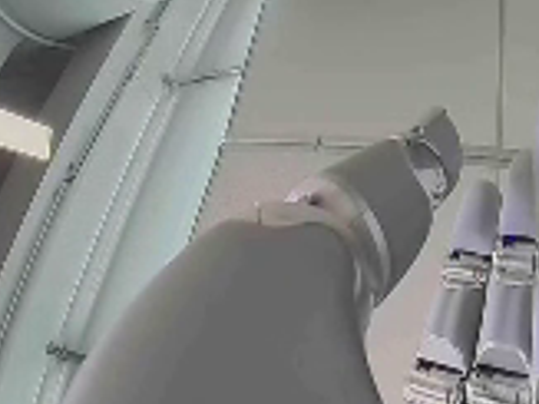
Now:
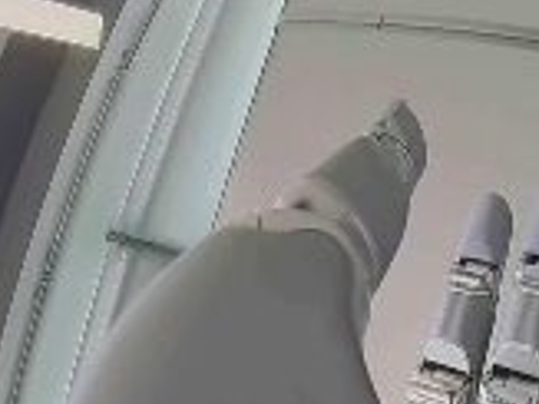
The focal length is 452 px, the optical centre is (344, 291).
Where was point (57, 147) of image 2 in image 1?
[1, 257]
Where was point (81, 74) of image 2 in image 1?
[27, 185]
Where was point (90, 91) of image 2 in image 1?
[36, 201]
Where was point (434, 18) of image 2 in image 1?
[367, 139]
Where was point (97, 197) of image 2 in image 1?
[37, 309]
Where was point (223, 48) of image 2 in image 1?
[165, 168]
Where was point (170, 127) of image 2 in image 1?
[112, 245]
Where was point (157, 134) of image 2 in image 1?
[98, 251]
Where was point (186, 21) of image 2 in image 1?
[130, 141]
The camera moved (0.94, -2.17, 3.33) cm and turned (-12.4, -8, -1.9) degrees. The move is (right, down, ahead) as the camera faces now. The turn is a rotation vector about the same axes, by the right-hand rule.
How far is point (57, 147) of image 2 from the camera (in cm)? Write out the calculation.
In image 1: (1, 257)
Lens distortion: too large to triangulate
Depth by eye: about 137.6 cm
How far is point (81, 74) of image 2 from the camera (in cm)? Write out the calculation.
In image 1: (27, 185)
Lens distortion: too large to triangulate
Depth by eye: about 144.5 cm
